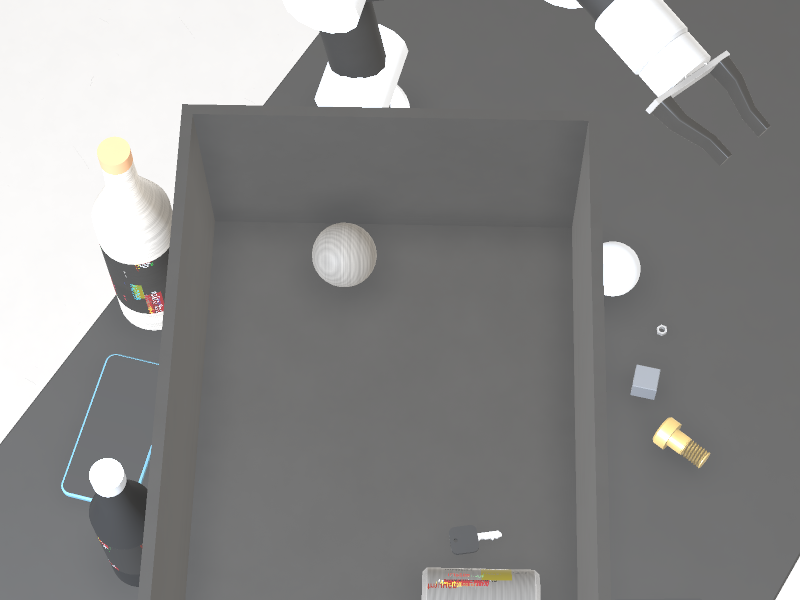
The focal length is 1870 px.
1. Estimate the distance between the camera and the bottle at column 133, row 234. (Unit: feet) Roughly is fine.
6 ft
2. Depth estimate for the bolt at column 679, row 442, please. (Unit: feet) Roughly is fine.
6 ft
3. So how far is the phone at column 115, row 424 from the surface at column 777, row 428 in feet? Roughly is fine.
2 ft
4. The surface at column 290, row 43 or the ball at column 619, row 268, farther from camera?
the surface at column 290, row 43
5. Camera-to-phone at column 115, row 424 range in feet? Roughly is fine.
6 ft
6. Does the surface at column 577, row 105 or the surface at column 181, row 442 sit farther from the camera?
the surface at column 577, row 105
7. Determine the distance from the bolt at column 679, row 442 to the bottle at column 133, row 234. (Unit: feet) Roughly is fine.
2 ft
8. What is the depth value of the surface at column 548, row 399 in feet? Roughly is fine.
6 ft
